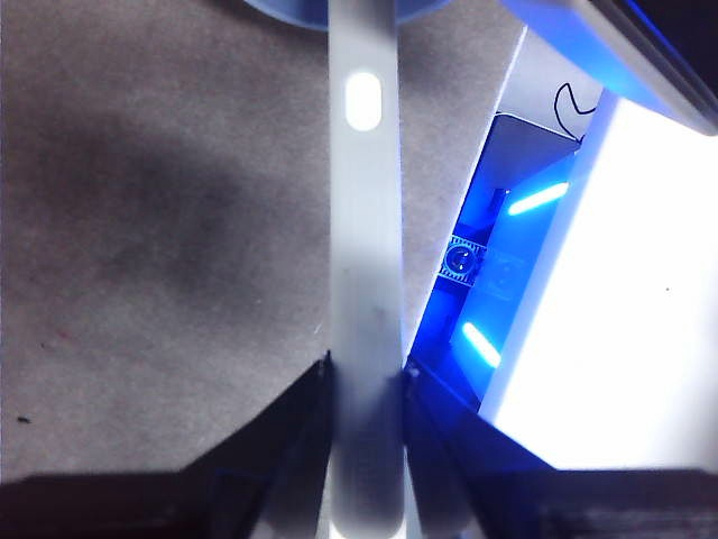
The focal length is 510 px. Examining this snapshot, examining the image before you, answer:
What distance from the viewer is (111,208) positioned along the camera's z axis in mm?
223

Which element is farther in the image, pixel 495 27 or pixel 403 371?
pixel 495 27

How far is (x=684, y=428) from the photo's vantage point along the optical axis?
9.82 inches

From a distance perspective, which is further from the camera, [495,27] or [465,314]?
[465,314]

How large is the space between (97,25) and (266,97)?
77 millimetres

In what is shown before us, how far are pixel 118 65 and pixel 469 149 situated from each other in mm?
158

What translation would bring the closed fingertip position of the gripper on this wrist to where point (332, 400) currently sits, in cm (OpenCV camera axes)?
(-0.9, 0.0, -0.7)

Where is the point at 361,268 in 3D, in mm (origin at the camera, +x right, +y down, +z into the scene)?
(-1, 0, 116)

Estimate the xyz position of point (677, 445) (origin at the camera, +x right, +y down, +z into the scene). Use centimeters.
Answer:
(15.1, 8.5, 25.0)

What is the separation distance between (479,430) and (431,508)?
2.1 centimetres

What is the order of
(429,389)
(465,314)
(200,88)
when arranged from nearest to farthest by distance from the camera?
(429,389) < (200,88) < (465,314)

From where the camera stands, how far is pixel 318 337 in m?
0.23

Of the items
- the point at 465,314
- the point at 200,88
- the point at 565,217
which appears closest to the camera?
the point at 200,88

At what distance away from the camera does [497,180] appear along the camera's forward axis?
919 millimetres

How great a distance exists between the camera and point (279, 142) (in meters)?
0.23

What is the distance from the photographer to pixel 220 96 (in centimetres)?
22.3

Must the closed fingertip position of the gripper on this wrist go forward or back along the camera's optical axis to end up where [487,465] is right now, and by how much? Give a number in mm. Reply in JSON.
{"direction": "back", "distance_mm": 43}

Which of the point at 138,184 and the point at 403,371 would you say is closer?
the point at 403,371

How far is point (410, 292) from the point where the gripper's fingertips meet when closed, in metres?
0.12

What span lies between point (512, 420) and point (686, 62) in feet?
0.62

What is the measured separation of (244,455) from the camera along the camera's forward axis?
8.3 cm

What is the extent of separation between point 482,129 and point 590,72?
0.425 feet

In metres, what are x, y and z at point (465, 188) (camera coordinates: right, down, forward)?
(0.045, -0.038, 0.236)

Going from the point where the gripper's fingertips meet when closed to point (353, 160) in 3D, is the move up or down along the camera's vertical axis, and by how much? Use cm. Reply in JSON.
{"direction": "up", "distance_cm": 5.5}

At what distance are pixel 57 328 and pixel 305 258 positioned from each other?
11.2 centimetres

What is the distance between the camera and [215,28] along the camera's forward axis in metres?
0.22

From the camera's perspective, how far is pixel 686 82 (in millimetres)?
91
